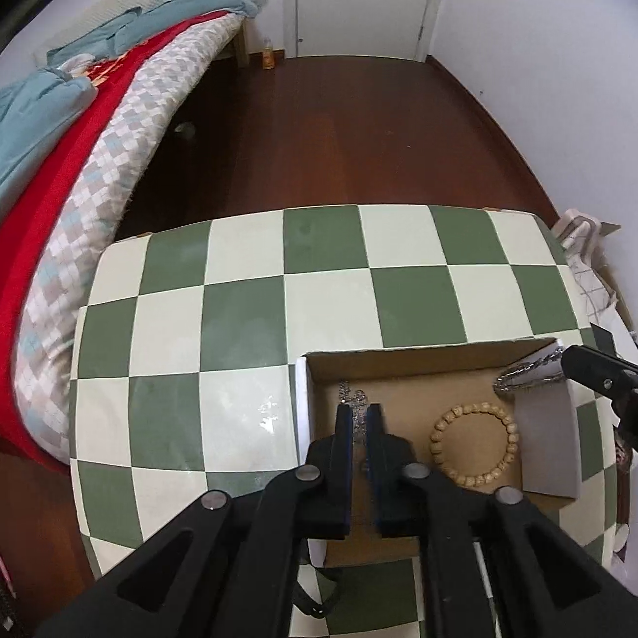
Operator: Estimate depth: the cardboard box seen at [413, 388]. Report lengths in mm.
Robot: Its depth is about 233 mm.
